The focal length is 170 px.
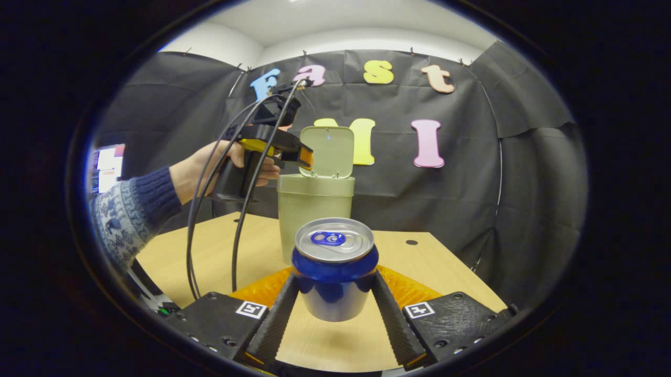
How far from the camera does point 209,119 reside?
79.5 cm

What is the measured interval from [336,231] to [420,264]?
1.671 ft

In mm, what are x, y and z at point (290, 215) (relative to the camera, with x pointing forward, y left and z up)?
(419, 123, -65)

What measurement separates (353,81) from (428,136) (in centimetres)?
60.1

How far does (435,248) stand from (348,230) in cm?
65.5

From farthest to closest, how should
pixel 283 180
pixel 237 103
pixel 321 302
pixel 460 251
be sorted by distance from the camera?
pixel 237 103, pixel 460 251, pixel 283 180, pixel 321 302

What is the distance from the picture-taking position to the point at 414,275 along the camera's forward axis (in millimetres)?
407

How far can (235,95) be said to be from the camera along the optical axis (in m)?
0.902

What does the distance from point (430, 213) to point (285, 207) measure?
73.1 cm

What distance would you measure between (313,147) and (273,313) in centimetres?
56.1

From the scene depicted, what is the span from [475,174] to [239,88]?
1.764 m

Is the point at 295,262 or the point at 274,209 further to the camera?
the point at 274,209

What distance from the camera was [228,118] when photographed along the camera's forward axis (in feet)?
2.969

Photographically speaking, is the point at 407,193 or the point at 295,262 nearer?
the point at 295,262

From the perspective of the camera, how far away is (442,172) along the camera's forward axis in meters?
0.741

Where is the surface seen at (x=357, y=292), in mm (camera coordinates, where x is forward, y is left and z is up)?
(102, -15, -82)

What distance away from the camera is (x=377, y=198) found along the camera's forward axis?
0.852 meters

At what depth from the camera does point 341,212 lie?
41.1 cm

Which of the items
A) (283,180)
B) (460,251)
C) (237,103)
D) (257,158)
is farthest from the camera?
(237,103)

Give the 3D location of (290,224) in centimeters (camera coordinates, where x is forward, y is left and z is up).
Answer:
(42.5, 12.4, -9.3)

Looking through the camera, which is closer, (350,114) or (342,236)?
(342,236)

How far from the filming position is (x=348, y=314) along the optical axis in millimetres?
112

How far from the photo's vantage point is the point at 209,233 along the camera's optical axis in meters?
0.570
